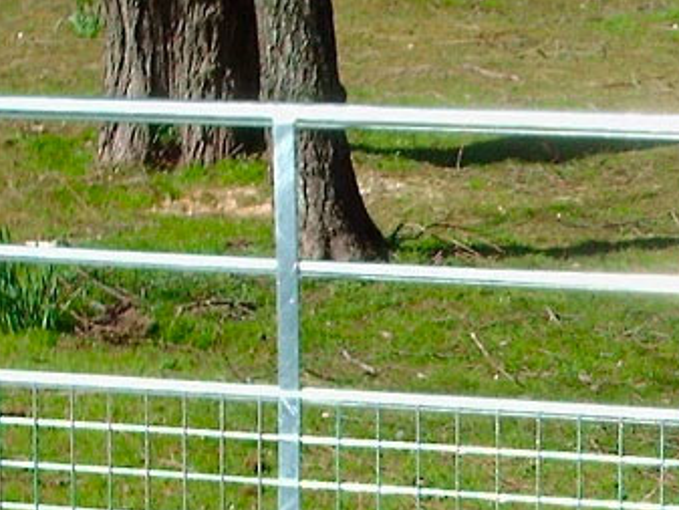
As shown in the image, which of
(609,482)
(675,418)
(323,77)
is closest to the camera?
(675,418)

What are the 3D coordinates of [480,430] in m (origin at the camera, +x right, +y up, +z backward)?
(0.46, -0.57, -8.19)

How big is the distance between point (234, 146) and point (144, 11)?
2.73ft

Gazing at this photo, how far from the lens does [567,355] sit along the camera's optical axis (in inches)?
373

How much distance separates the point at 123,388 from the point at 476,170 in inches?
300

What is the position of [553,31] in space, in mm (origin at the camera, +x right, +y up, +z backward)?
(1525, 1594, -18195)

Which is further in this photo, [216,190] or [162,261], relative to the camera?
[216,190]

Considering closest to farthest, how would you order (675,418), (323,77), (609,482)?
(675,418) < (609,482) < (323,77)

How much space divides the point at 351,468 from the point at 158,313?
2231 mm

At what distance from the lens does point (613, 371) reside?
9.25 meters

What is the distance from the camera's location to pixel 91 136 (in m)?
13.5

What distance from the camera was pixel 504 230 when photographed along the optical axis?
1155 cm

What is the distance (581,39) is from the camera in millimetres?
17689

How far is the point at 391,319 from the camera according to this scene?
1005cm

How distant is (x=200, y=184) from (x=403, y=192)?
3.39 feet

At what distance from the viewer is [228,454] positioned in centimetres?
804

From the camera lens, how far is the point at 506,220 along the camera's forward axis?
11770 millimetres

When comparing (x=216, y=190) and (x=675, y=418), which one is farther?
(x=216, y=190)

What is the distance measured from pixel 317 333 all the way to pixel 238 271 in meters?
4.49

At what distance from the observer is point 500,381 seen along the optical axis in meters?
9.16

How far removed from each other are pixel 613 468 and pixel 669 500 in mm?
233

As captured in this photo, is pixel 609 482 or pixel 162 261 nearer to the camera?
pixel 162 261

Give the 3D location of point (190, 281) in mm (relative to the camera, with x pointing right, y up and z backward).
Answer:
(-619, -109, -10524)
